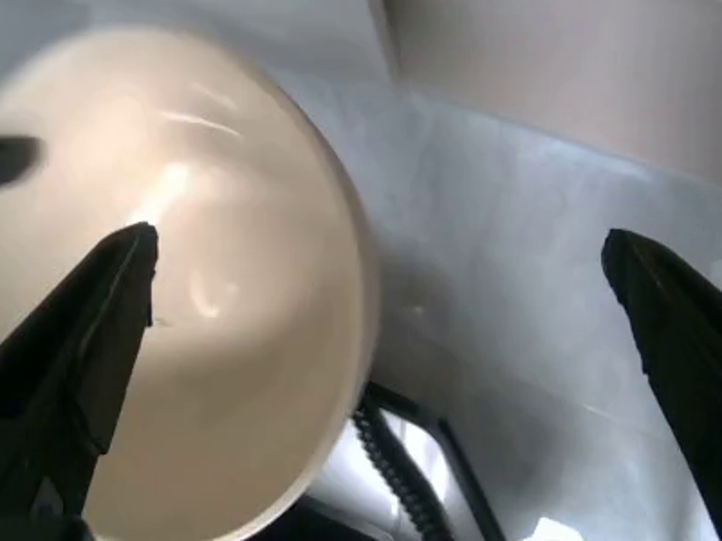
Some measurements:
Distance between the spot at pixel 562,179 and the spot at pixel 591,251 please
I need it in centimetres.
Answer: Estimated: 8.6 cm.
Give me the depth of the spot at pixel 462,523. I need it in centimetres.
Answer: Around 44.4 cm.
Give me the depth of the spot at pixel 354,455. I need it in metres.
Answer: 0.448 m or so.
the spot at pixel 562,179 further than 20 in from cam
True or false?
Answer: true
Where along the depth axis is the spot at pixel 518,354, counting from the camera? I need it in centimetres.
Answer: I'd estimate 67.2 cm.
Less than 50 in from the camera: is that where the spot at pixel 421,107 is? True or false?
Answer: true
